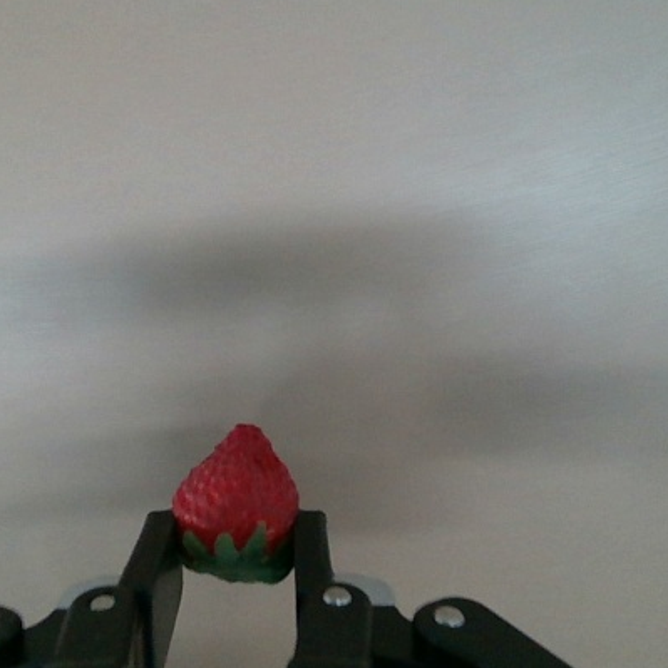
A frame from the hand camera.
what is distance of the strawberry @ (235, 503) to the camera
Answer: 14.7 centimeters.
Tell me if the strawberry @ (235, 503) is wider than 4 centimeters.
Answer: No.
